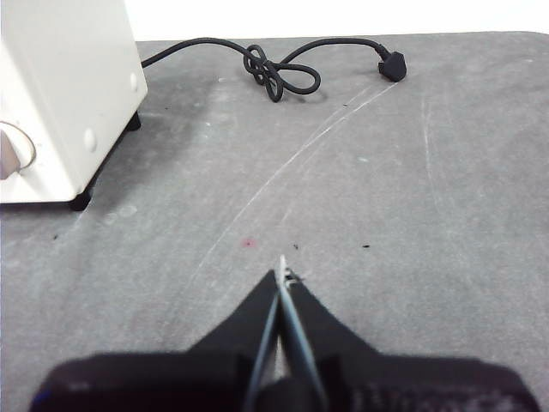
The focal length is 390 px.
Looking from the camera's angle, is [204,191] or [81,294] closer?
[81,294]

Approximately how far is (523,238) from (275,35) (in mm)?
566

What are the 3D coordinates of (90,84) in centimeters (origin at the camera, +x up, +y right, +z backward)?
(9.8, -15.5, -31.6)

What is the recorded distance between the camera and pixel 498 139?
40.0cm

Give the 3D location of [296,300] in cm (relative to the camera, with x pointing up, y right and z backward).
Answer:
(-2.5, 0.4, -10.2)

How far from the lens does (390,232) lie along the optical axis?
300 millimetres

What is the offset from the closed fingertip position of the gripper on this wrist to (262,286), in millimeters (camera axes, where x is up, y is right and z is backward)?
(6, -6, 12)

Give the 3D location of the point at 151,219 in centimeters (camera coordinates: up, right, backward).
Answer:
(-1.2, -10.8, -32.1)

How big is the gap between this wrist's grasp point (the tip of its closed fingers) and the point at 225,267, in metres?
0.16

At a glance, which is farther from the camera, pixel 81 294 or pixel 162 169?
pixel 162 169

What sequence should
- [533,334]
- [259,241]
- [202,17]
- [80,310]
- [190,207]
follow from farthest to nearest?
[202,17], [190,207], [259,241], [80,310], [533,334]

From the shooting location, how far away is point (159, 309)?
25.1cm

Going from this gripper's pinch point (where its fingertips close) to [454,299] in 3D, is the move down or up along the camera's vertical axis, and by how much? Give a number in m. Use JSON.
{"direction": "down", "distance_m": 0.031}

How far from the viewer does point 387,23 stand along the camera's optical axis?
684mm

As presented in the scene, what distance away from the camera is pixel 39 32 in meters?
0.25

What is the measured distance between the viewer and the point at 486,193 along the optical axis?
1.090 feet

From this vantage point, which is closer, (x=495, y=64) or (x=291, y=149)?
(x=291, y=149)

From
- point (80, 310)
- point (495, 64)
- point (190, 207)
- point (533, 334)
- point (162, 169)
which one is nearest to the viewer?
point (533, 334)

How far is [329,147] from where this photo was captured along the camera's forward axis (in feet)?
1.32

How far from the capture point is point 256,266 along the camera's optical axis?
0.28 m

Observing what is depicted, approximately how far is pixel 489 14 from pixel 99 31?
636mm

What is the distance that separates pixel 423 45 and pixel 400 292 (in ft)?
1.70

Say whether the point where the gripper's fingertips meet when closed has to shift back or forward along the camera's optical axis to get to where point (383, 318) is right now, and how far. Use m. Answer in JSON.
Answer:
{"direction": "forward", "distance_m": 0.118}

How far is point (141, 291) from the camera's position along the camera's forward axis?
263 mm

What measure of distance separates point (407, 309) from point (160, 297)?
161 mm

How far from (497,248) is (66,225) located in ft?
1.10

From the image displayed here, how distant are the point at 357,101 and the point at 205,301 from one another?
1.093ft
